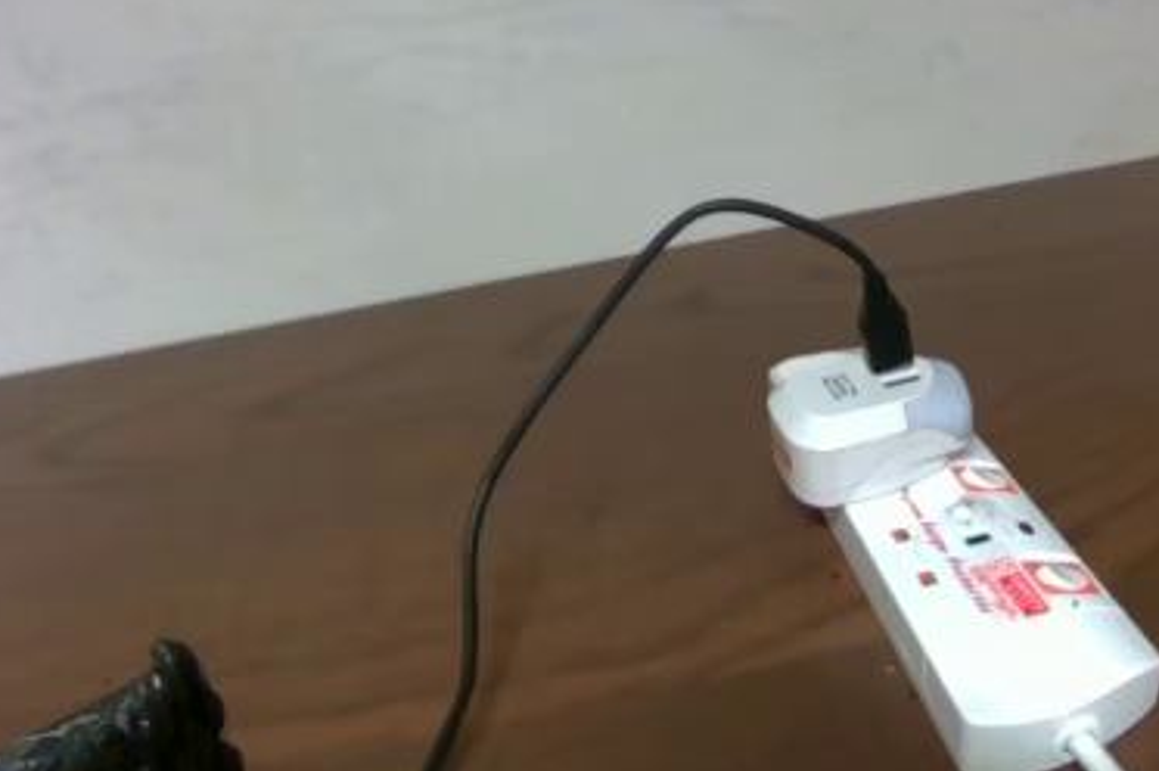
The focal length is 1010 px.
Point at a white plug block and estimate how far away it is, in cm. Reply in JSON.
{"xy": [1026, 657], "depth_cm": 28.1}
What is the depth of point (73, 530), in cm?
44.5
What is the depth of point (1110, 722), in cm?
27.6
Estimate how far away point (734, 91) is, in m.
0.591
